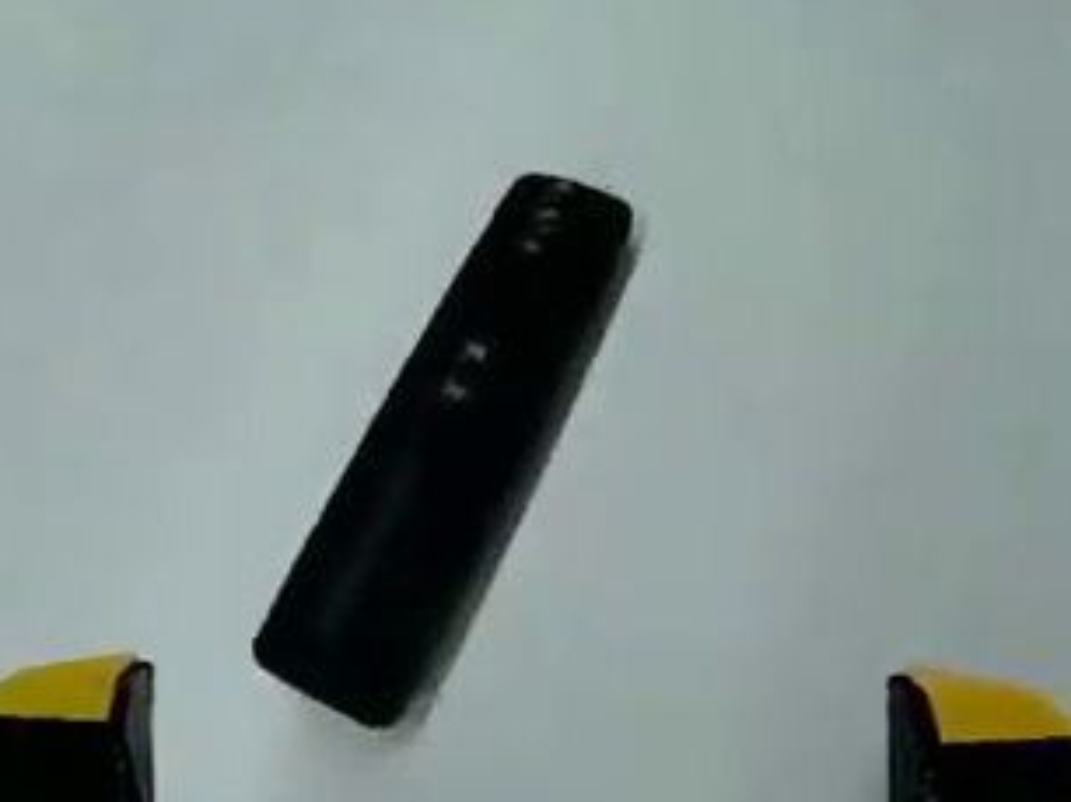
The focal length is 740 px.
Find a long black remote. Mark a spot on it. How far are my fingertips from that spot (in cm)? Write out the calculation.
Where the fingertips would meet: pixel (517, 600), depth: about 12.4 cm
Long black remote: pixel (379, 593), depth: about 15.3 cm
Forward = object depth - fingertip depth = 15.3 - 12.4 = 2.9 cm
Right of the fingertips: about -3.1 cm
Down from the fingertips: about 1.1 cm
Distance = sqrt(forward^2 + right^2 + down^2) = sqrt(2.9^2 + (-3.1)^2 + 1.1^2) = 4.4 cm
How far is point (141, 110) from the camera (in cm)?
25.5
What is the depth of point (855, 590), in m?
0.163
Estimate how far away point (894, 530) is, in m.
0.170
